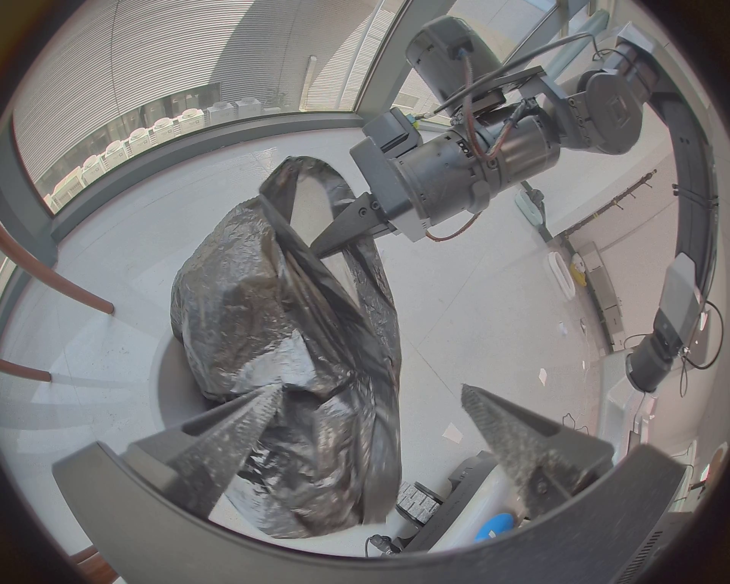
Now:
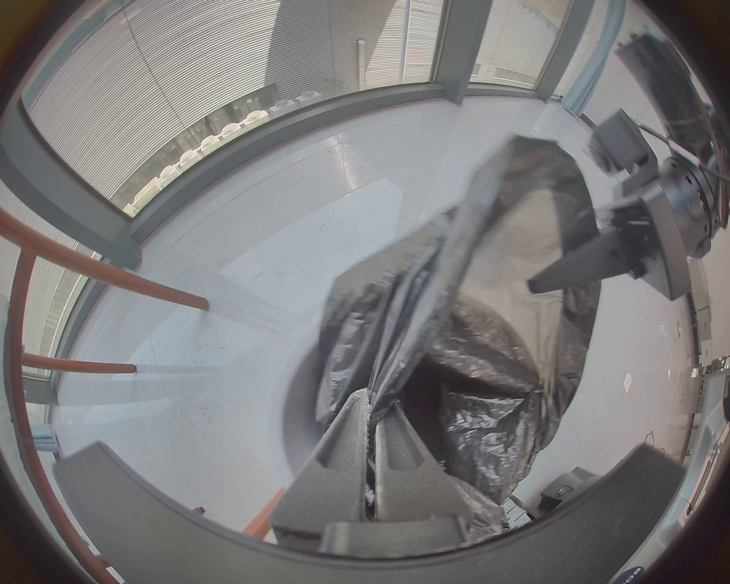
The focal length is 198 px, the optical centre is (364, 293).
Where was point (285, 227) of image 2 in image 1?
[191, 238]
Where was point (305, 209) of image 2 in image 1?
[212, 223]
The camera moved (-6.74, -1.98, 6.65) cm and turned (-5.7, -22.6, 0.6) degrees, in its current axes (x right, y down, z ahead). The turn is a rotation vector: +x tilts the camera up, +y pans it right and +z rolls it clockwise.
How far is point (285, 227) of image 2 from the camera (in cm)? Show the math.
Match in image 1: (191, 238)
Lens distortion: too large to triangulate
Estimated depth: about 44.6 cm
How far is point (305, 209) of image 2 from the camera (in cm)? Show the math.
Match in image 1: (212, 223)
Lens distortion: too large to triangulate
Estimated depth: about 46.1 cm
